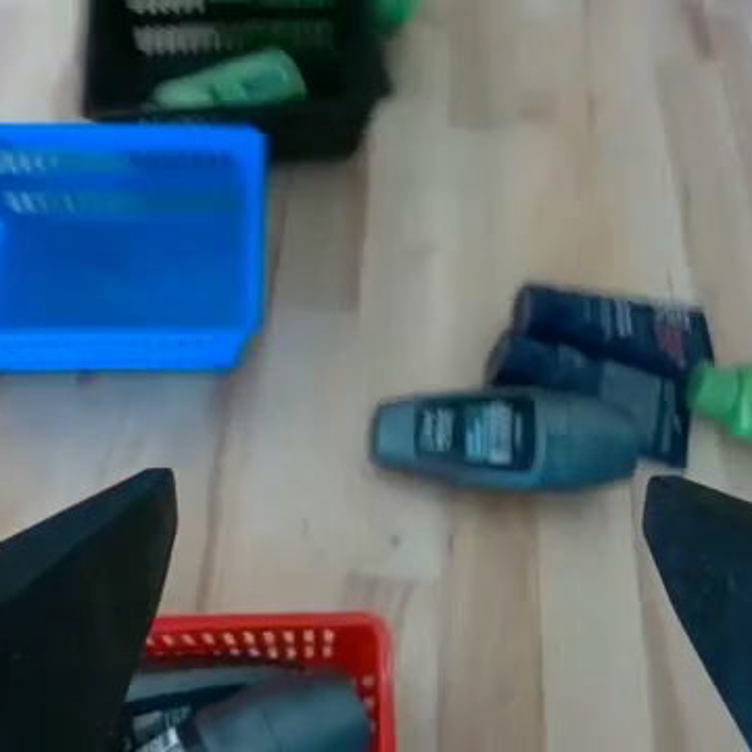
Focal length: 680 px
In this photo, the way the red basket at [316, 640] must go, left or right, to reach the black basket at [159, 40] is left.
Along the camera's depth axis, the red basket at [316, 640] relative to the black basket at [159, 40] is closer.
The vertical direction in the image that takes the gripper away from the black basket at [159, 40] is down.
